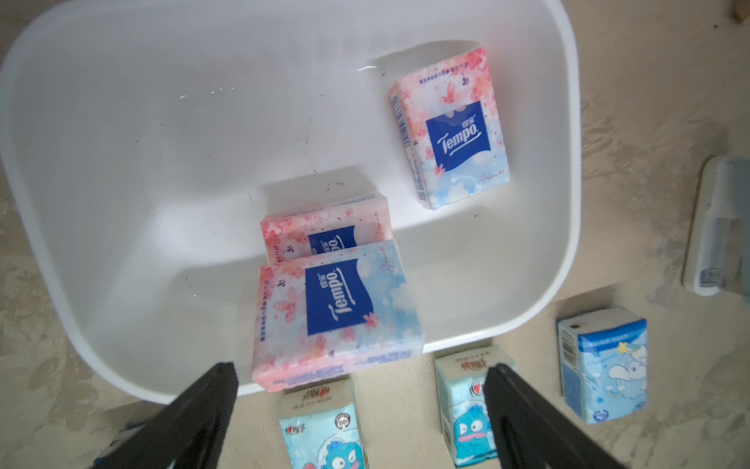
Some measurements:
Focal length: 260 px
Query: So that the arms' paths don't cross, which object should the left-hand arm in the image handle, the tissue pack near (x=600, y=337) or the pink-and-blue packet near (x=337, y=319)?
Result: the pink-and-blue packet
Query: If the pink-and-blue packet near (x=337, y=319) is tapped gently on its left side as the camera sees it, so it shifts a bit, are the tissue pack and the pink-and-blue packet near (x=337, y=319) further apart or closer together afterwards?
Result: closer together
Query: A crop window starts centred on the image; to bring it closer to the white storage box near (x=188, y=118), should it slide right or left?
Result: left
